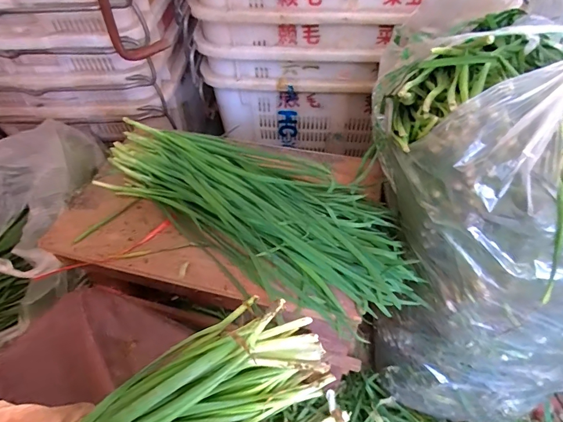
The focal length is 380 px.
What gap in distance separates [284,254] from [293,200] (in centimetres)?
8.1

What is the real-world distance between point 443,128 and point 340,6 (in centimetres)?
46.1

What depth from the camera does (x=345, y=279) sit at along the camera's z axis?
51.8cm

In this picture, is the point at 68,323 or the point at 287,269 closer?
the point at 68,323

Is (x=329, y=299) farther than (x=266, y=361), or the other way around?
(x=329, y=299)

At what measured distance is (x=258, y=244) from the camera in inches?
21.78

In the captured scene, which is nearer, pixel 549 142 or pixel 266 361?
pixel 266 361

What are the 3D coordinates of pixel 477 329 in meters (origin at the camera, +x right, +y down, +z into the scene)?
(0.237, 0.143, 0.458)

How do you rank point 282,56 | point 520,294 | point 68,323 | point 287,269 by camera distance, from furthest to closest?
point 282,56 > point 287,269 > point 68,323 > point 520,294

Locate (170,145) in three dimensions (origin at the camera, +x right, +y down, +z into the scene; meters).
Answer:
(-0.173, -0.102, 0.589)

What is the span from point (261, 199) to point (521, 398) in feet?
1.627

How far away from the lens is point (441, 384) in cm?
58.4

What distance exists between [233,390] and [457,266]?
0.289 metres

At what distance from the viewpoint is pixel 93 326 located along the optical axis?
0.452 m

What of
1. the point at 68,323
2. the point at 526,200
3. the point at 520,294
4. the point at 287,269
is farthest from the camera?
the point at 287,269

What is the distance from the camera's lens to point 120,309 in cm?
50.4

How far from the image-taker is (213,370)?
26.4 cm

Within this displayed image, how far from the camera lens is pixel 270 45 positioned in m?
0.804

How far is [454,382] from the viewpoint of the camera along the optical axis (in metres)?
0.573

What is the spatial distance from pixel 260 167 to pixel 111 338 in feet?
1.047

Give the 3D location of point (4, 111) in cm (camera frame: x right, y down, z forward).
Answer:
(-58.5, -21.0, 80.0)

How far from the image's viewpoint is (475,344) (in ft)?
1.578

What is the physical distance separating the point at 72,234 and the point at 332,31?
2.016 feet
